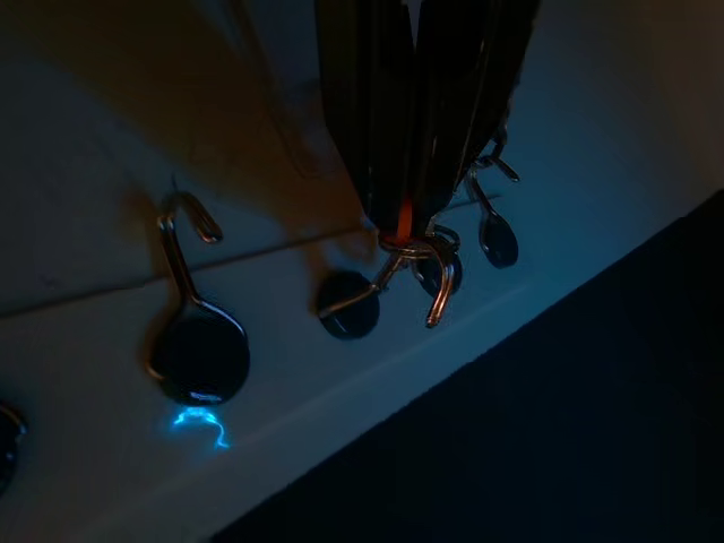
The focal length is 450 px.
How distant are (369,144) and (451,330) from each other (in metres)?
0.091

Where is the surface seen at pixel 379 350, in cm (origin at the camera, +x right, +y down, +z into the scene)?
(0.5, 2.0, 12.9)

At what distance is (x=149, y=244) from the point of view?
9.1 centimetres

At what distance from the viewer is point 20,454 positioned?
0.073 m

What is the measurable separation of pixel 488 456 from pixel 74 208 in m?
0.147

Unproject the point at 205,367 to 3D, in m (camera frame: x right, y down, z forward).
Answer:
(-0.033, 0.018, 0.092)

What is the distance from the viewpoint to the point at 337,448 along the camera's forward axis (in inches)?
4.60

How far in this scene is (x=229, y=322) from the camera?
0.097m

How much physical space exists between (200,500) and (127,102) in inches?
3.37

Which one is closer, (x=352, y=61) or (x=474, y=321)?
(x=352, y=61)

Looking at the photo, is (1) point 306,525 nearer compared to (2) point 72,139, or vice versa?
(2) point 72,139

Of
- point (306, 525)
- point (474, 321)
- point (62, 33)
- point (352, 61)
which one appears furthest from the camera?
point (474, 321)

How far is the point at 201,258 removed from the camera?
9.8 centimetres

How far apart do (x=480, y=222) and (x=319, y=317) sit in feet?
0.281

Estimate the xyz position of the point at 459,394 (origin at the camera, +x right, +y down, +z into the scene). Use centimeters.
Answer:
(3.3, 3.9, 15.3)

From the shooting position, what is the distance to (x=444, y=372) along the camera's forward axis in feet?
0.486

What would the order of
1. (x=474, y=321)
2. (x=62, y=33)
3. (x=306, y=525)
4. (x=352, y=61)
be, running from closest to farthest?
(x=352, y=61) < (x=62, y=33) < (x=306, y=525) < (x=474, y=321)

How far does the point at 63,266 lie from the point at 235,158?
0.147ft

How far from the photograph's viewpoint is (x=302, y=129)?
12.1cm

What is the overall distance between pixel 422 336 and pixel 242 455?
0.220 feet

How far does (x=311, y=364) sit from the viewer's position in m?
0.113

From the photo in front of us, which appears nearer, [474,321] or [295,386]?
[295,386]

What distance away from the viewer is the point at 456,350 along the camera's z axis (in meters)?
0.154
